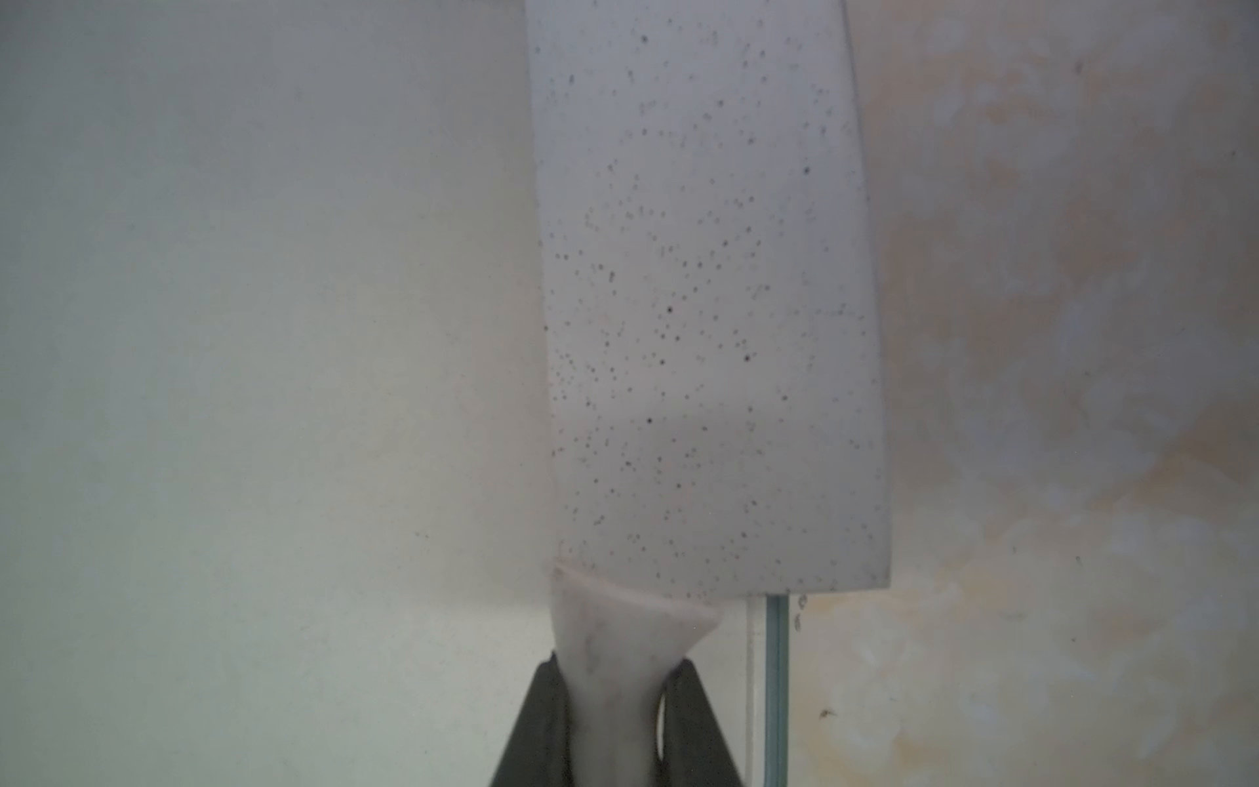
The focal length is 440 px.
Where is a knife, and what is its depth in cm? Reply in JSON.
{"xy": [709, 307], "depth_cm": 9.5}
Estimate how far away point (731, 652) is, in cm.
14.0
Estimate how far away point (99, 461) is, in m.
0.141
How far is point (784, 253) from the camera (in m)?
0.095
